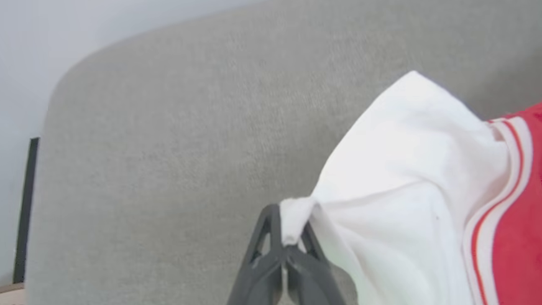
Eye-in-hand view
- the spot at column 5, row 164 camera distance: 711 millimeters
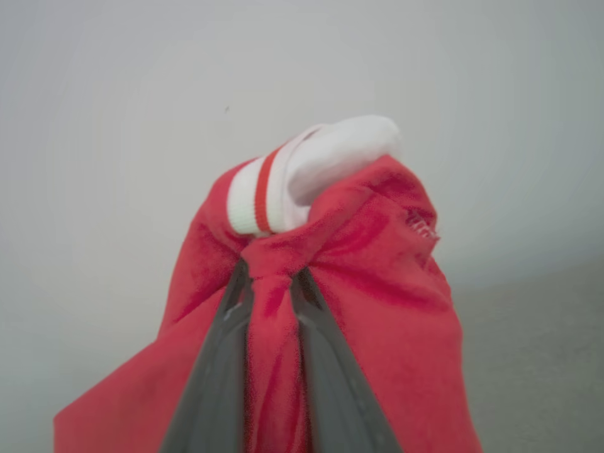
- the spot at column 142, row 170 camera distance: 443 millimeters
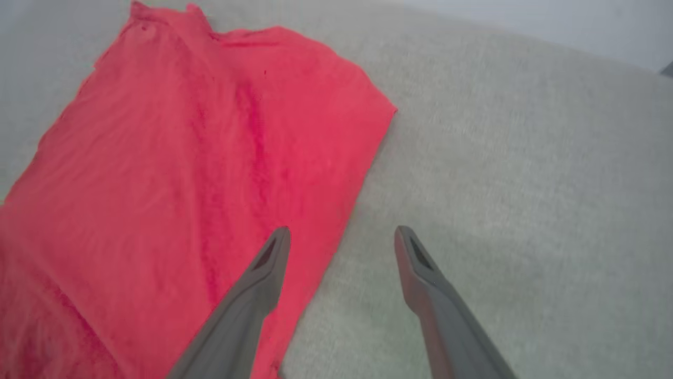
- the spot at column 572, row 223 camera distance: 185 millimeters
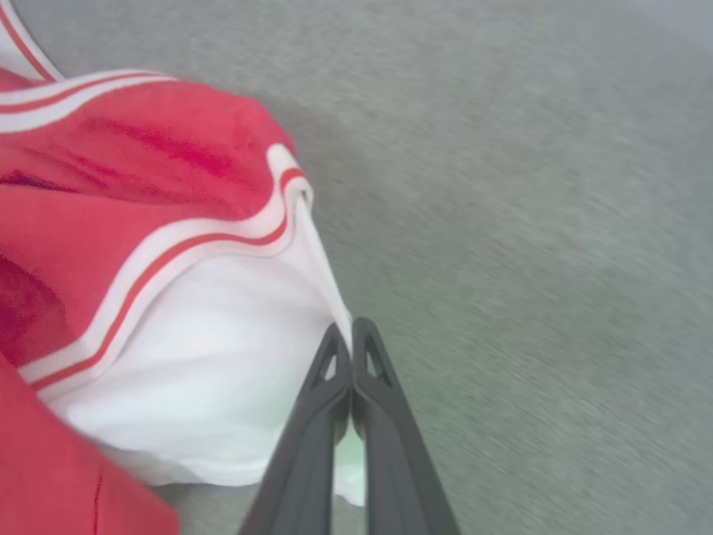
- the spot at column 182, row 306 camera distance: 135 millimeters
